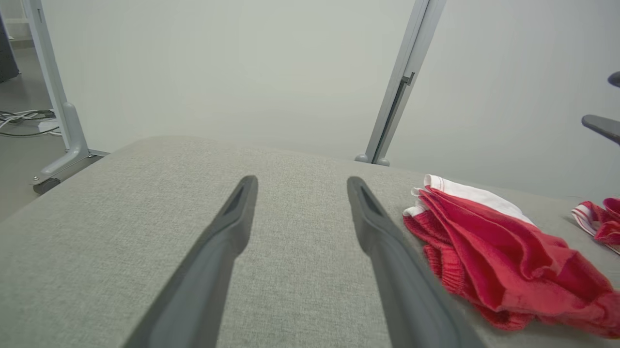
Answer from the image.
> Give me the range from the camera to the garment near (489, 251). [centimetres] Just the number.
20.0
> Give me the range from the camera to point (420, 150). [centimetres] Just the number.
74.3
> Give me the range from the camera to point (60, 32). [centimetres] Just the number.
65.5
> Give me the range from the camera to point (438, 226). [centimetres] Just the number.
24.3
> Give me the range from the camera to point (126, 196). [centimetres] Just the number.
27.4
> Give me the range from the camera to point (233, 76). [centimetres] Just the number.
67.8
